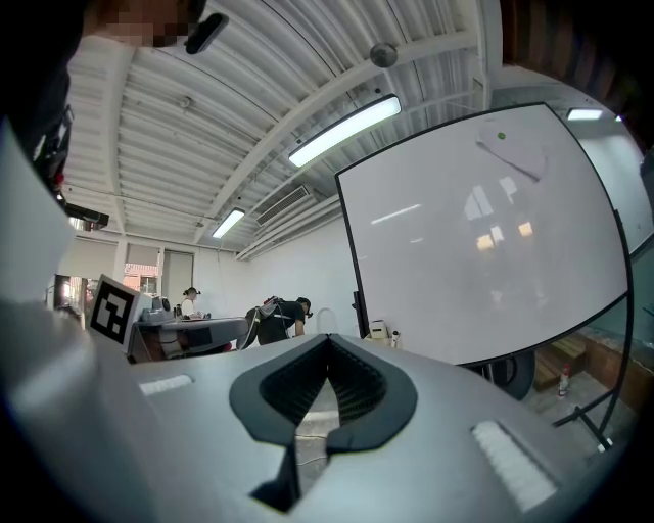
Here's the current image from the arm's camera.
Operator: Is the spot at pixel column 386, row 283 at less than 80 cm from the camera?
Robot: yes
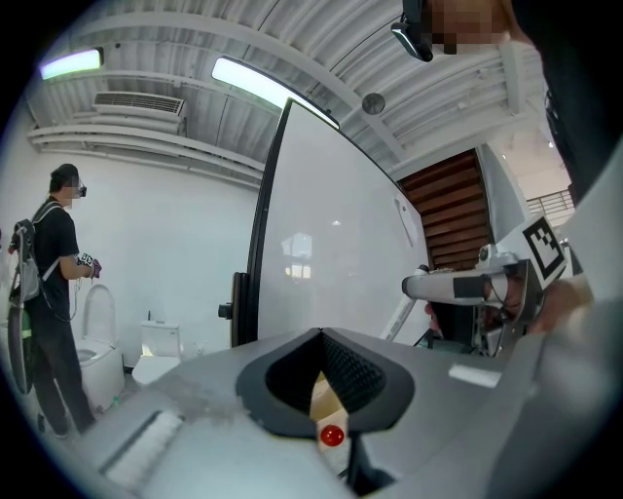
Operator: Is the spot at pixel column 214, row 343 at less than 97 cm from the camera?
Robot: no
